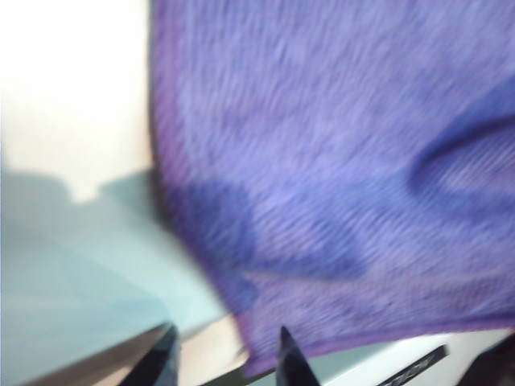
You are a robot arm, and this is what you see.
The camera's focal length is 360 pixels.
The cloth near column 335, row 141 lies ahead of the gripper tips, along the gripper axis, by 1.2 inches.
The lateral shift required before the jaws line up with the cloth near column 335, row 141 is 1.1 inches right.
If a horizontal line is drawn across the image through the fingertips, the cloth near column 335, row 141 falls above it.
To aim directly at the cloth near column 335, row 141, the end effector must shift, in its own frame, up.
